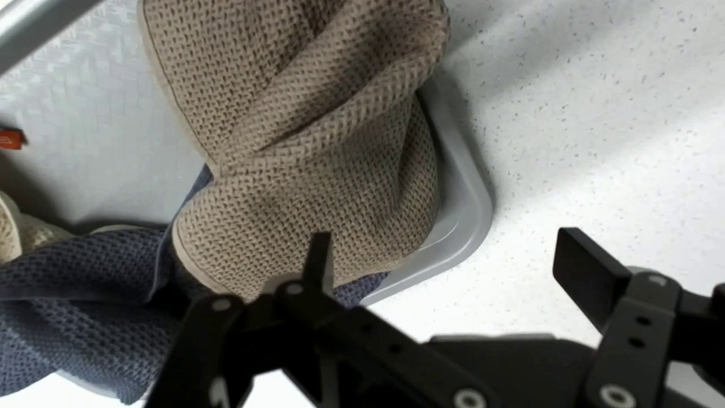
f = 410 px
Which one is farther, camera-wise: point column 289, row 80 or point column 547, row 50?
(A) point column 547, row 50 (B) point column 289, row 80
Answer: A
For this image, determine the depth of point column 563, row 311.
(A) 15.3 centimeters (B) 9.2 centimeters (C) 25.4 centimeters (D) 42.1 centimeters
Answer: D
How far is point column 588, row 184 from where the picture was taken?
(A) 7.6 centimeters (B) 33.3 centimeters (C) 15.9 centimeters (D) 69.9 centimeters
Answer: B
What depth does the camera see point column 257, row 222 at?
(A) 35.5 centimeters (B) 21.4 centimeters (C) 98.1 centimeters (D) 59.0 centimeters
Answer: B
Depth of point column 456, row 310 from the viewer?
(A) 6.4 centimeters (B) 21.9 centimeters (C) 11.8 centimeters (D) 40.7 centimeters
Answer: D
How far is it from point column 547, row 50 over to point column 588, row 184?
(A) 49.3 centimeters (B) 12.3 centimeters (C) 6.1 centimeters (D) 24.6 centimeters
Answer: B
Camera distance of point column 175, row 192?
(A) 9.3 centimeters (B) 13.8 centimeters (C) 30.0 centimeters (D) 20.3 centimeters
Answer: C
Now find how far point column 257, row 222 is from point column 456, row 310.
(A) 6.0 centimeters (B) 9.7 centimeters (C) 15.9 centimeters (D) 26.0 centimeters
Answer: D
